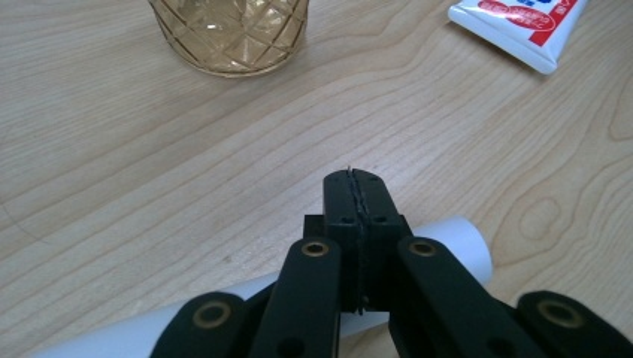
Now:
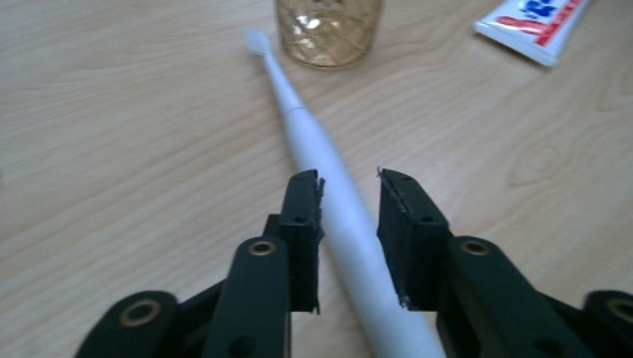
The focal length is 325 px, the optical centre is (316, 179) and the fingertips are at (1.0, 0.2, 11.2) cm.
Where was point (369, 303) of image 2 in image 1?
out of view
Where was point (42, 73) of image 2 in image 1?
out of view
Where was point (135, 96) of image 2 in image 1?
out of view
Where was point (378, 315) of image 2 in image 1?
out of view
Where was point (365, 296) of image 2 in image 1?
out of view
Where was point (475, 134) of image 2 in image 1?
[444, 181]
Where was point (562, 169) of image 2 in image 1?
[564, 235]
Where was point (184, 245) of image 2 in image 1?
out of view
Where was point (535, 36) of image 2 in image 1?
[528, 30]
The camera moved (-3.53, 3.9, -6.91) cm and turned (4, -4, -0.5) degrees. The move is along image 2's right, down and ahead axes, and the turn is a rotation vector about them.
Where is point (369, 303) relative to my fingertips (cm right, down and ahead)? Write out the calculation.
In image 1: out of view, so can't triangulate
Depth ≈ 12.5 cm
Right of the camera = (x - centre x) * depth / focal length = (369 - 316) * 12.5 / 325 = 2.0 cm
Down from the camera = (y - centre y) * depth / focal length = (303 - 179) * 12.5 / 325 = 4.8 cm
Offset = (right, down, depth) - fingertips = (2.0, 4.8, 12.5) - (1.0, 0.2, 11.2) = (1.0, 4.6, 1.3) cm
Between the fingers? no
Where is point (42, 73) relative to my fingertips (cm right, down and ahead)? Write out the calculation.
In image 1: out of view, so can't triangulate
Depth ≈ 22.0 cm
Right of the camera ≈ -18.8 cm
Down from the camera ≈ -7.2 cm
Offset = (right, down, depth) - fingertips = (-18.8, -7.2, 22.0) - (1.0, 0.2, 11.2) = (-19.8, -7.4, 10.8) cm
Between the fingers? no
